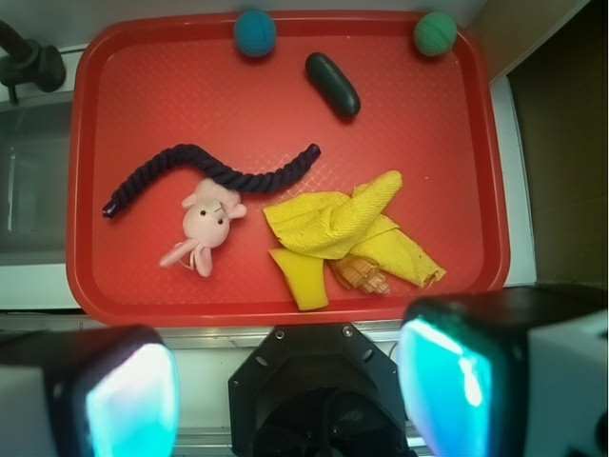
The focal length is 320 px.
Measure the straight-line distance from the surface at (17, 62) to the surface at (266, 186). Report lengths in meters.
0.290 meters
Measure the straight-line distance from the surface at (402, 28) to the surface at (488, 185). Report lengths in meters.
0.188 meters
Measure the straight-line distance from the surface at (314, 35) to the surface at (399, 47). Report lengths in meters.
0.093 meters
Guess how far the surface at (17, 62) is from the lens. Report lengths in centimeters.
28.7 centimeters
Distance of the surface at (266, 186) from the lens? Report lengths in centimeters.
29.5 centimeters
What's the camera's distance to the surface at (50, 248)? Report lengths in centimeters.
31.4 centimeters
